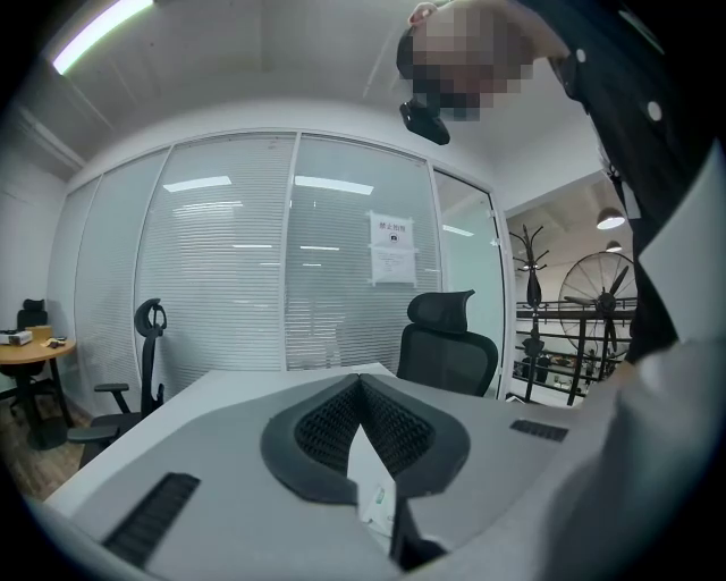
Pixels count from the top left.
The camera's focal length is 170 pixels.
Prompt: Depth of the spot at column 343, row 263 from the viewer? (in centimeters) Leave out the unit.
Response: 99.6

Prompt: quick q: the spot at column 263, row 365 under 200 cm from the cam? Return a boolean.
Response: True

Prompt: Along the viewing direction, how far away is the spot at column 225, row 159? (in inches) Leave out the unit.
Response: 32.6

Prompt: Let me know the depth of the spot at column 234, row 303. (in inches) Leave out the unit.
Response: 32.6

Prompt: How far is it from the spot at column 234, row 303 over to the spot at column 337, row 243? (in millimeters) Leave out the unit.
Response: 684

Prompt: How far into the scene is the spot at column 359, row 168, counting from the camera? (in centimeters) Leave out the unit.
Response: 106.5

